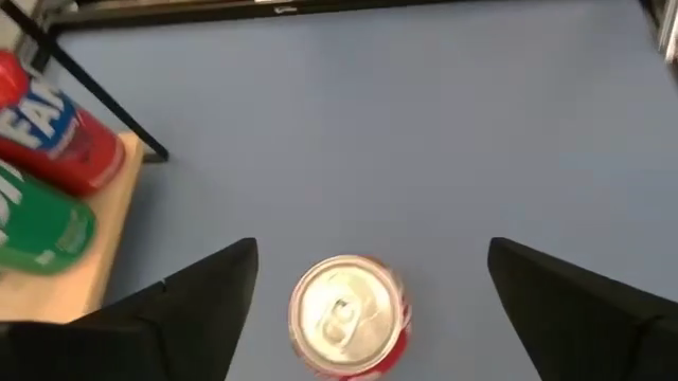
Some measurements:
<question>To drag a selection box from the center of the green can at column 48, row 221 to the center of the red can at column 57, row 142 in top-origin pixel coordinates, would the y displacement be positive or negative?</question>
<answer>negative</answer>
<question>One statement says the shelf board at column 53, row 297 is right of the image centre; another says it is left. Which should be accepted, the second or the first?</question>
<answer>the second</answer>
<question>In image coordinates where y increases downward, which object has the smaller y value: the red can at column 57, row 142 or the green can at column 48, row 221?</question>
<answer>the red can</answer>
